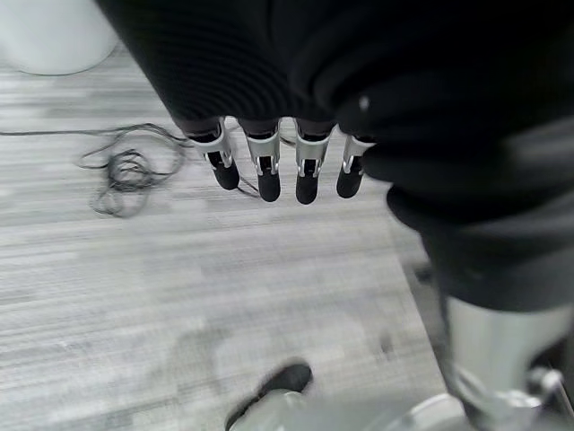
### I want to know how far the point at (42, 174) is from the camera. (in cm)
Around 64.1 centimeters.

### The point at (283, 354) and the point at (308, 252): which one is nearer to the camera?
I'd say the point at (283, 354).

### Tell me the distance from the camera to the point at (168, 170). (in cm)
Depth: 69.2 centimeters.

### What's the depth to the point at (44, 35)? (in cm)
Roughly 70.2 centimeters.

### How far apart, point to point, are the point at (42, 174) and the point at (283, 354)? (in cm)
It comes to 67.6 centimeters.

